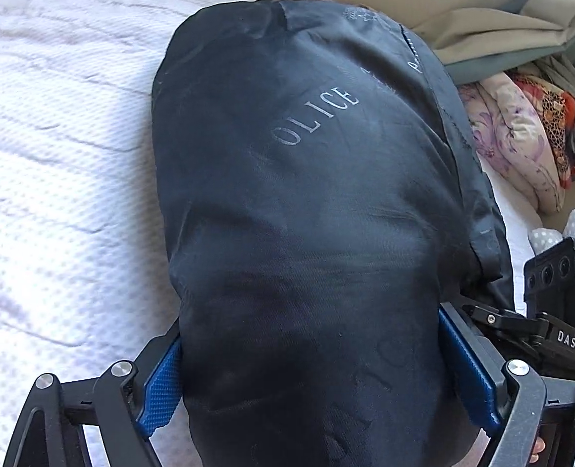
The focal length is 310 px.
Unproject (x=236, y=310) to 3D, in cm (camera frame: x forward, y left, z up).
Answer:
(9.2, 1.6, -2.4)

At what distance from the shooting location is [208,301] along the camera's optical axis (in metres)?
0.10

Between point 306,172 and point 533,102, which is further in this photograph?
point 533,102

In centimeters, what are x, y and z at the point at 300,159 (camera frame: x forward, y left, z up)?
(10.7, -0.5, 2.6)

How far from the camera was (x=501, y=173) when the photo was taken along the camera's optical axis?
26.48 inches

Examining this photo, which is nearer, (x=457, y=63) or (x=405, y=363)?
(x=405, y=363)

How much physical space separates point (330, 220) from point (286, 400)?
5.8cm

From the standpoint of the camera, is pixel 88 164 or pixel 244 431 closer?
pixel 244 431

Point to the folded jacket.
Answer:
(326, 209)

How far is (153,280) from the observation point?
0.17 meters

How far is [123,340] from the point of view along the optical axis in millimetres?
147

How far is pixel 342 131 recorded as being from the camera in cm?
11.3

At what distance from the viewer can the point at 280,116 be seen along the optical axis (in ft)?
0.38

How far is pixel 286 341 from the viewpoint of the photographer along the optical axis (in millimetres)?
85

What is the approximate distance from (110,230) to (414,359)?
182mm

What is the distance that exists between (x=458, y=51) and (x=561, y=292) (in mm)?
712

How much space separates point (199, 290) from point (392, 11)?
3.112ft

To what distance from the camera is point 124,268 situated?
0.550 ft
